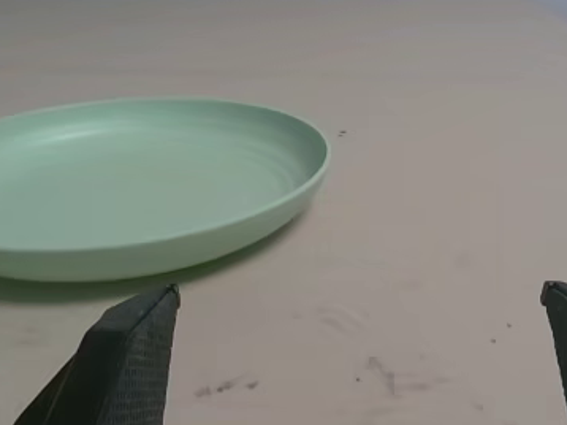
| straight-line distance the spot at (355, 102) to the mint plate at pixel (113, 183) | 179 mm. |
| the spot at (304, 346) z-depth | 193 mm. |
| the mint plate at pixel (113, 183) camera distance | 297 mm. |
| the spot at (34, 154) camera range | 323 mm. |
